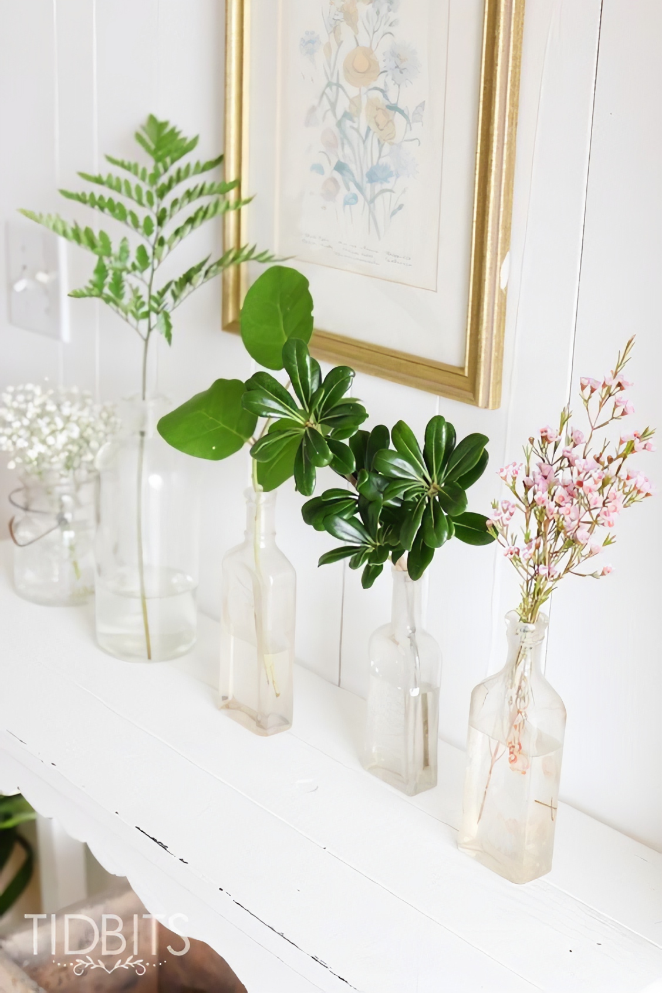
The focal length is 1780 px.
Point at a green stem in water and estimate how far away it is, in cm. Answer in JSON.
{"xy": [139, 509], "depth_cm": 138.0}
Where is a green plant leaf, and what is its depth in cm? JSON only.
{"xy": [276, 314], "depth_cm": 121.3}
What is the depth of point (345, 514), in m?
1.15
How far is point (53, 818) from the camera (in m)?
1.21
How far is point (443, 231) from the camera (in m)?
1.18
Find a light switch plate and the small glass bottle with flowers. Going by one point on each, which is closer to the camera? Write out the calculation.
Light switch plate: at (37, 280), depth ~ 155.9 cm
Small glass bottle with flowers: at (542, 557), depth ~ 107.1 cm
Compare the depths: 107.1 < 155.9
Answer: small glass bottle with flowers
